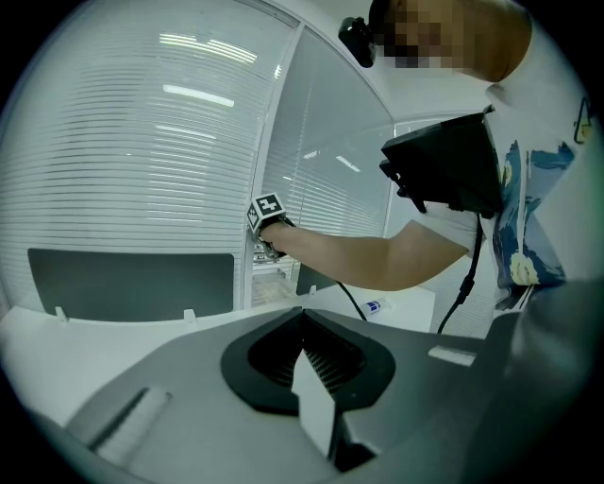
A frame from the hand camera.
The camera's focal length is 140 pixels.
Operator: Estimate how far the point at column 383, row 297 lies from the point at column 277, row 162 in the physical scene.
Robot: 0.813 m
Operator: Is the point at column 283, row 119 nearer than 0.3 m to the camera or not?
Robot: No
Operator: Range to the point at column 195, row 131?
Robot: 0.328 m
